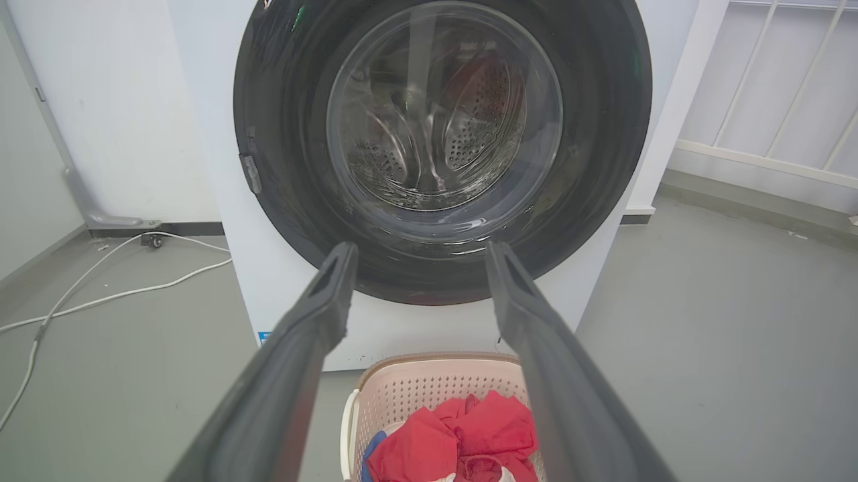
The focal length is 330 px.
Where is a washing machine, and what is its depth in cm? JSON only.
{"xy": [421, 128], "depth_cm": 46.1}
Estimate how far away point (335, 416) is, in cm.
58.3
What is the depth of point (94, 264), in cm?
93.5
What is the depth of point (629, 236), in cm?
120.0
